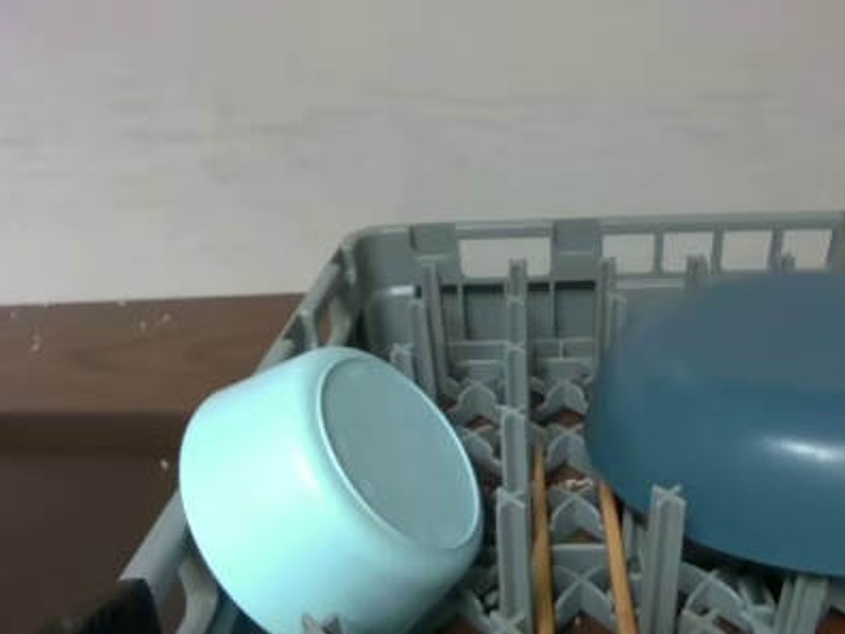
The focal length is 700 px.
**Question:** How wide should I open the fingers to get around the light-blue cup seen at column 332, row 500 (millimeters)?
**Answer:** Maybe 105 millimeters.

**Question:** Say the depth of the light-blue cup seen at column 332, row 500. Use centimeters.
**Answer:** 21.6 centimeters from the camera.

